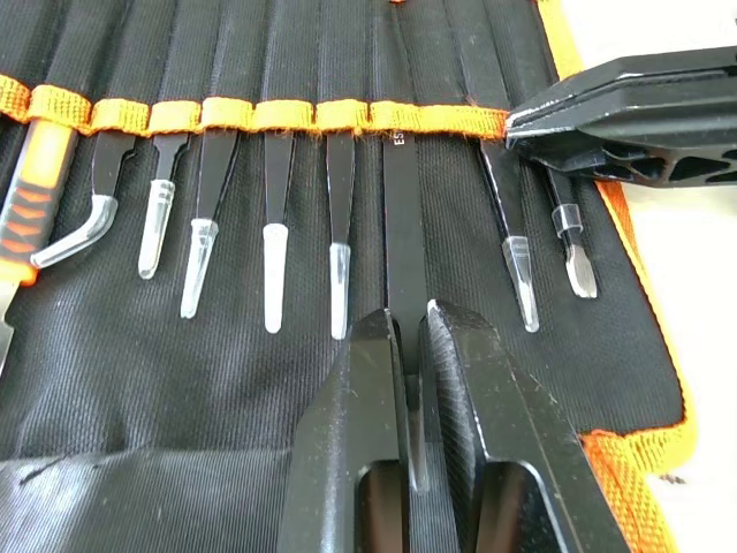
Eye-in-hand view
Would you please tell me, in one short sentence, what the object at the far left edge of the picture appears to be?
It appears to be a hand tool with a grey and orange handle and a metal blade.
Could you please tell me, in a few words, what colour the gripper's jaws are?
Black
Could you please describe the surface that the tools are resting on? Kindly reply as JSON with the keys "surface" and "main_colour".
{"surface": "fabric tool roll", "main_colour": "black"}
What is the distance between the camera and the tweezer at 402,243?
115mm.
